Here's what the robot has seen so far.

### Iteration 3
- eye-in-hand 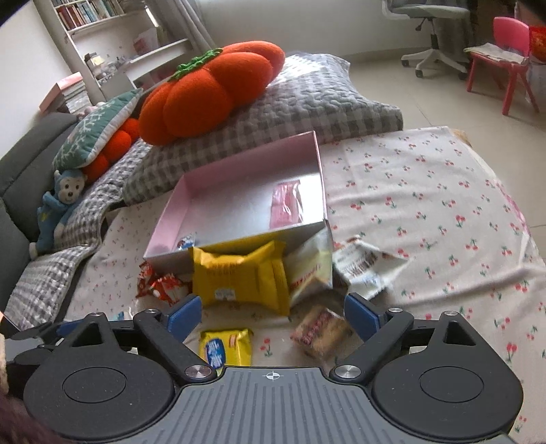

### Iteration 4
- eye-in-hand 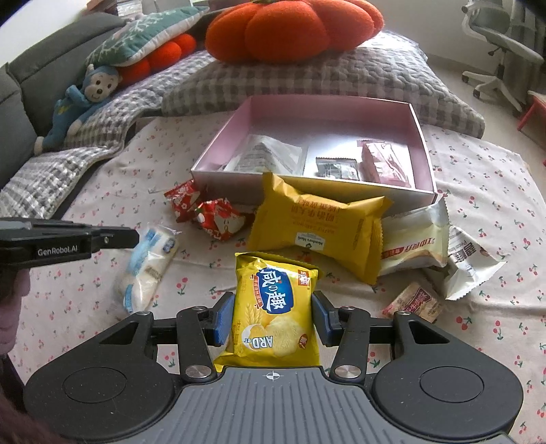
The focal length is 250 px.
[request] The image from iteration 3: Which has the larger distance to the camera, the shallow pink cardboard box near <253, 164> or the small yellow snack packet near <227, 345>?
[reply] shallow pink cardboard box
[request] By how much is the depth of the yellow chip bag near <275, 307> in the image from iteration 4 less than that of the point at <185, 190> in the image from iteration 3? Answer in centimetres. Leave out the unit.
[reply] 32.0

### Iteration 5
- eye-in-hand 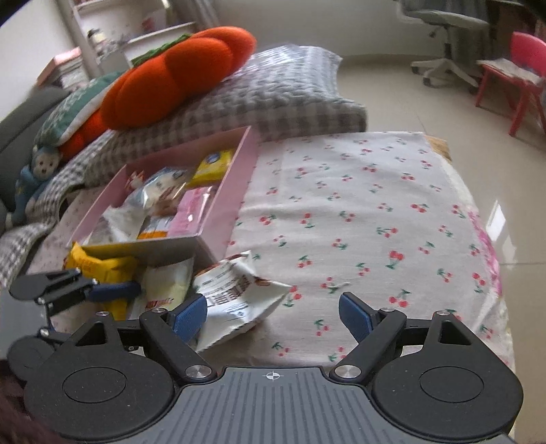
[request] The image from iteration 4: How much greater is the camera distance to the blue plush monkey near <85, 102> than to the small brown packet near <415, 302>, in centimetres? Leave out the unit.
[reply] 31.9
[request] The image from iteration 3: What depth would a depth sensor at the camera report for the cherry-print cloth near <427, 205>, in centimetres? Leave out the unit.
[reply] 26.4

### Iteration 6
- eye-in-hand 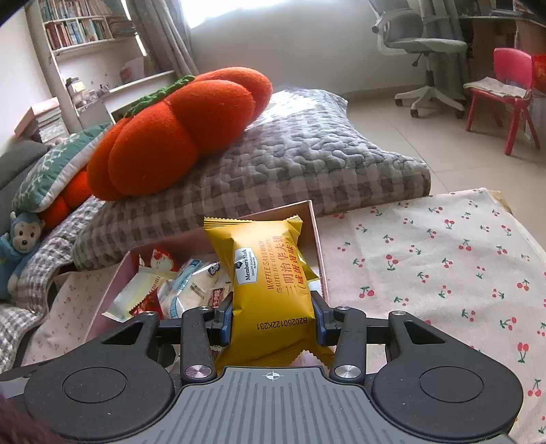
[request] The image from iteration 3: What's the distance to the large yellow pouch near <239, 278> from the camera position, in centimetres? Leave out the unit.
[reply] 24.5
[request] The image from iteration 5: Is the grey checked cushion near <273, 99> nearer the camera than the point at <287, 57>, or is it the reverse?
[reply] grey checked cushion near <273, 99>
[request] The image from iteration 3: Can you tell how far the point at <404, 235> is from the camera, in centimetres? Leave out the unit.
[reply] 25.3
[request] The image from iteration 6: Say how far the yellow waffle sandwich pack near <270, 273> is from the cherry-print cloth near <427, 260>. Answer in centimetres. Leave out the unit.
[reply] 17.4
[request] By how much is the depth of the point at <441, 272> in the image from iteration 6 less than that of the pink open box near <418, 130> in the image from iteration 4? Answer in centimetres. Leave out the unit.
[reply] 6.3
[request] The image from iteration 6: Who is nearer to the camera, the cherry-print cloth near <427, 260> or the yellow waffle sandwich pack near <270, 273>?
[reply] yellow waffle sandwich pack
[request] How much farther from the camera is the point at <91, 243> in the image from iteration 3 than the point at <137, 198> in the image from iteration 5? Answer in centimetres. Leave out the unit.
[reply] 20.4
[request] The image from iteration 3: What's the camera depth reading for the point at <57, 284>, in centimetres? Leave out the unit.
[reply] 41.0
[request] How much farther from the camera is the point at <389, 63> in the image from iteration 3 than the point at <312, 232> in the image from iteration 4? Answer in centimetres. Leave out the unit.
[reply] 132.6
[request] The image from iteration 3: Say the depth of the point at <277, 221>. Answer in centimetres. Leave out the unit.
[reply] 29.7
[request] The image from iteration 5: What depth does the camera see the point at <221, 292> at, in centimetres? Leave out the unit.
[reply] 18.1
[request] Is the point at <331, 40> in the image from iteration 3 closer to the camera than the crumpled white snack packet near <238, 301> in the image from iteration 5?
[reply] No
